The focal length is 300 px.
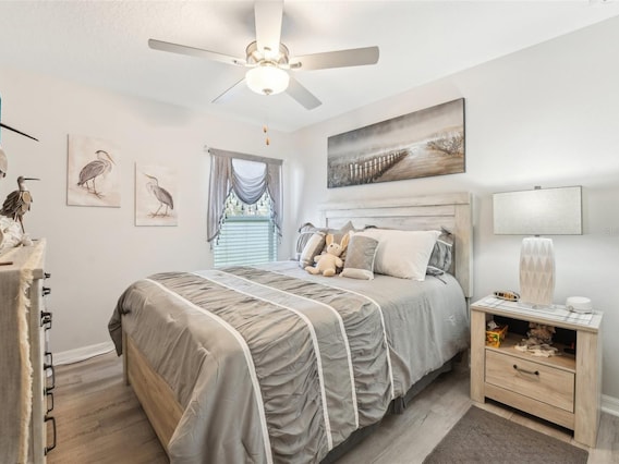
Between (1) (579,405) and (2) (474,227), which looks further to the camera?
(2) (474,227)

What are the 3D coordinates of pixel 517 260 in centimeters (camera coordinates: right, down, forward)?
(162, 23, 243)

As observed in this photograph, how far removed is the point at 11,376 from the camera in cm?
66

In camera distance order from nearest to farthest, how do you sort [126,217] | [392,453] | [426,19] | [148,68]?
1. [392,453]
2. [426,19]
3. [148,68]
4. [126,217]

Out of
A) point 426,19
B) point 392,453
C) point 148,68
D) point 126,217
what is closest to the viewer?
point 392,453

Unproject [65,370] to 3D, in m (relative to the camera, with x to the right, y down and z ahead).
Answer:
(-2.08, 1.19, 2.46)

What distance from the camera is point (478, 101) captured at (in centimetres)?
265

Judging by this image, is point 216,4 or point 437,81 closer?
point 216,4

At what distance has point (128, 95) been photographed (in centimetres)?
296

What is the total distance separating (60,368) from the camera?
250 cm

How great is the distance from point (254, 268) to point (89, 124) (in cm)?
209

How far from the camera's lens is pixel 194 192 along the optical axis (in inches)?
136

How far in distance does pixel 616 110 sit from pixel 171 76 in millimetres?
3355

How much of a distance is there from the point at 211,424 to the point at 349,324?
0.76 meters

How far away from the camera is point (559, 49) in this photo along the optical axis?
7.39 feet

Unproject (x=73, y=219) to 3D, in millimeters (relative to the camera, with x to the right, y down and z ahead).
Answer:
(-2197, -116, 2679)

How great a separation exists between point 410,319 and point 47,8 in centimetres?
298

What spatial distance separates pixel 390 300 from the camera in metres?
1.85

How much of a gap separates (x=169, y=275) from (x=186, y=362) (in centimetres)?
116

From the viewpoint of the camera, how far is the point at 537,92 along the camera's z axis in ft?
7.72

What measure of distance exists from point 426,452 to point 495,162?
7.16 feet

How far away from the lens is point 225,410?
1.08 metres

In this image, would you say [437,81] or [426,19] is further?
[437,81]
